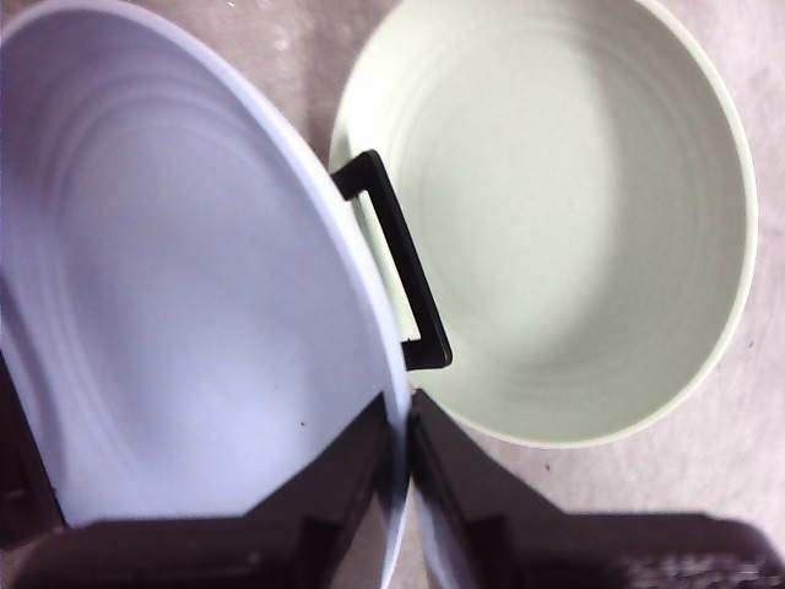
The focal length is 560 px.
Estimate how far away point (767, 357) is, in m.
0.490
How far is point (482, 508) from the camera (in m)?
0.079
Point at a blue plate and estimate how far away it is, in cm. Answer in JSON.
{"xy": [185, 296], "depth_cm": 17.3}
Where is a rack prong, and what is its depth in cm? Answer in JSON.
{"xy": [399, 263], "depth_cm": 26.3}
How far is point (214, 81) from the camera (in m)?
0.136
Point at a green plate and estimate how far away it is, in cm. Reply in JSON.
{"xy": [564, 209], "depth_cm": 23.9}
